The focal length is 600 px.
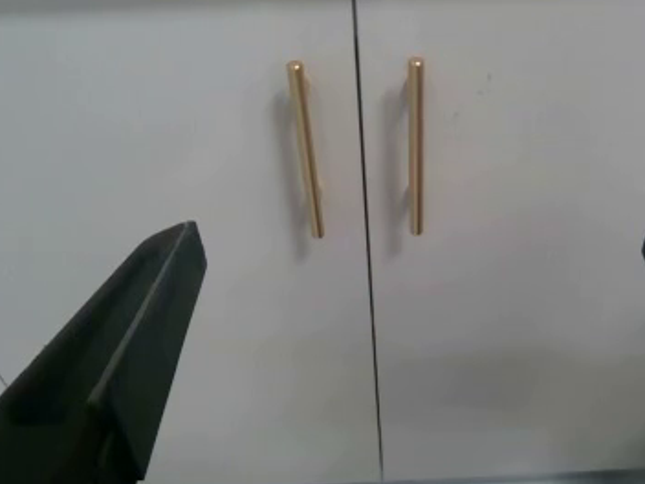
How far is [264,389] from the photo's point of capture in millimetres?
635

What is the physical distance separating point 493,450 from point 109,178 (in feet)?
1.749

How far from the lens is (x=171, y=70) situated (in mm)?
407

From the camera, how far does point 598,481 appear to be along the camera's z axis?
2.739 ft

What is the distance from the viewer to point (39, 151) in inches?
17.96

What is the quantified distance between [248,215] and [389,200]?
112 millimetres

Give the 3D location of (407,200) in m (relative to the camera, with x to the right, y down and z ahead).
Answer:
(0.068, -0.032, 0.466)

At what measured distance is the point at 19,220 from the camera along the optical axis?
501 millimetres

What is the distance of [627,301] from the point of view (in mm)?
532

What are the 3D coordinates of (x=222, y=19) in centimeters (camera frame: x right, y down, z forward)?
(-6.0, -13.8, 38.3)

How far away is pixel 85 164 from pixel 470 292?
1.086 feet

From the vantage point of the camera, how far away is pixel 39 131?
0.445m

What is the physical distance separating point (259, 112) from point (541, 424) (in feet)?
1.604

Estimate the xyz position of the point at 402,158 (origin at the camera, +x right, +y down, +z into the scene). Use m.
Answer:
(0.060, -0.062, 0.442)

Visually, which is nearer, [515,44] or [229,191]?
[515,44]

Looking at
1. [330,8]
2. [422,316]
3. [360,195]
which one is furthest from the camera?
[422,316]

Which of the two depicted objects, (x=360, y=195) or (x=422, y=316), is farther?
(x=422, y=316)

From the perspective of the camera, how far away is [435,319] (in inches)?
21.88

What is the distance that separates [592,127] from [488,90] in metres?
0.085

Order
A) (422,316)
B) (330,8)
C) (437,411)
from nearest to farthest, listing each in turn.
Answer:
(330,8)
(422,316)
(437,411)

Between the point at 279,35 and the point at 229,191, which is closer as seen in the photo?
the point at 279,35

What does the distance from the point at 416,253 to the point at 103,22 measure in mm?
283

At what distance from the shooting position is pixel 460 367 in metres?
0.601
